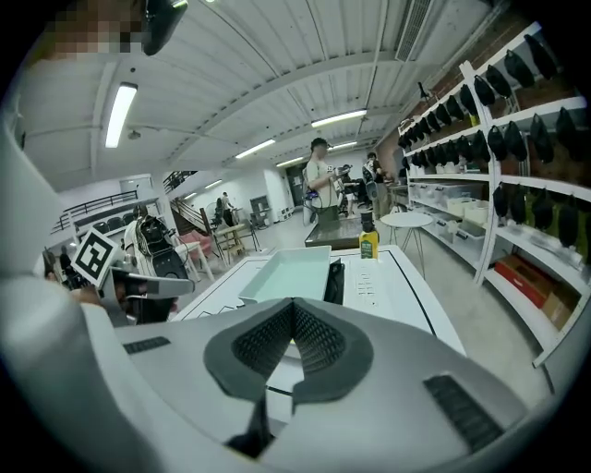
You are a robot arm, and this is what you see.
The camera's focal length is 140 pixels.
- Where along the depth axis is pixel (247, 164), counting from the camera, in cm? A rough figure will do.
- 483 cm
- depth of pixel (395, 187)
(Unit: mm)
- 3279 mm
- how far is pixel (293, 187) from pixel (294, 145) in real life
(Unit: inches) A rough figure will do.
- 67 in
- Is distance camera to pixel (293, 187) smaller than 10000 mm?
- yes
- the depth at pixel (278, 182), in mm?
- 5563 mm
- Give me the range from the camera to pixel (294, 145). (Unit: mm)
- 4658 mm
